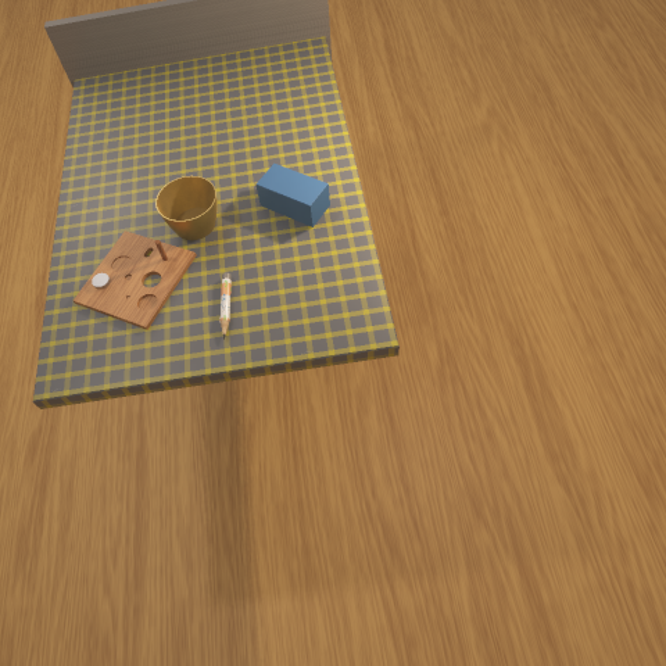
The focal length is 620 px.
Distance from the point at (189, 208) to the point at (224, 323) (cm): 26.8
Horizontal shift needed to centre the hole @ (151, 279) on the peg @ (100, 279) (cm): 8.5
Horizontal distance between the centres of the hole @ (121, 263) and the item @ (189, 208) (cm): 14.6
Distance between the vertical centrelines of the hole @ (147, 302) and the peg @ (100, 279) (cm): 9.6
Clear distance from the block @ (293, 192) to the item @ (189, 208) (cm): 6.9
